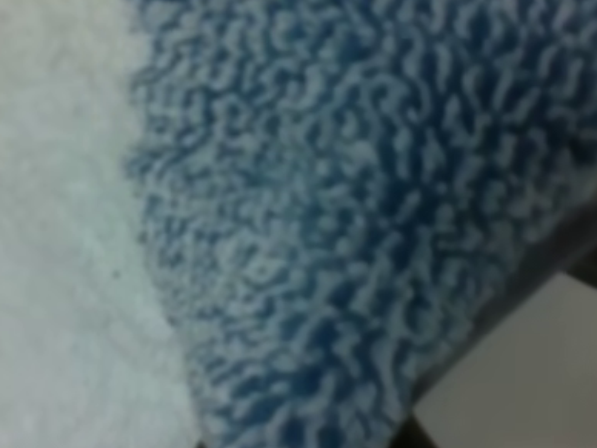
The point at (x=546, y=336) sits 299 millimetres from the camera.
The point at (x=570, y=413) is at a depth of 309 millimetres.
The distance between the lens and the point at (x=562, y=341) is 301 millimetres.
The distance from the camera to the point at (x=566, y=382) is 306 millimetres.
